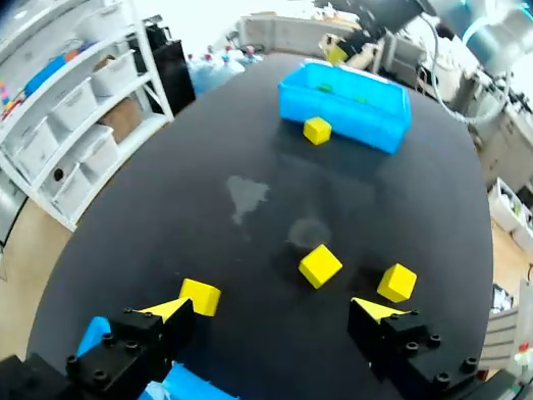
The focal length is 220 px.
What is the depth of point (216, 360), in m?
0.186
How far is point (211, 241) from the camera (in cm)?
25.2
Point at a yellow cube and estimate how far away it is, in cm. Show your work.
Pixel: (320, 264)
Endpoints: (308, 253), (330, 278)
Size in pixels = sqrt((330 - 308)^2 + (278 - 253)^2) = 33 px
Physical size ≈ 3.3 cm
Distance = focal length * physical size / size in pixels = 220 * 3.3 / 33 = 22.0 cm
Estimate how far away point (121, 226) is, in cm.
26.5
